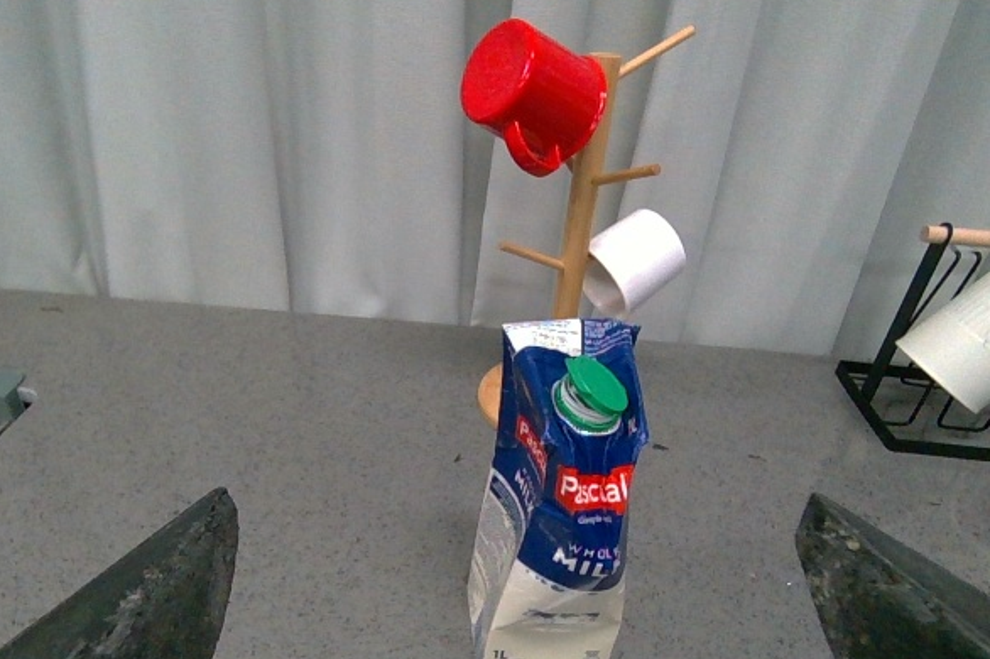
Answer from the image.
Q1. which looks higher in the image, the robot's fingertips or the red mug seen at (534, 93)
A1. In the image, the red mug seen at (534, 93) appears higher than the robot's fingertips.

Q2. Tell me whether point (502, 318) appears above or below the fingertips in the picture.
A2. In the picture, point (502, 318) is above the fingertips.

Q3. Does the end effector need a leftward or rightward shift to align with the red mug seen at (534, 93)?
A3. right

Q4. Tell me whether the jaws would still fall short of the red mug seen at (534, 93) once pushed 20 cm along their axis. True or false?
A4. True.

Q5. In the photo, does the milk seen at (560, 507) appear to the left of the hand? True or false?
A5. False.

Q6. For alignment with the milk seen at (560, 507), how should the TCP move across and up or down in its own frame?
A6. Go 3.8 cm to the right and 12.1 cm down.

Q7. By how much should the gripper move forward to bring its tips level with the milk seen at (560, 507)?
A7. That'd be 14.7 cm.

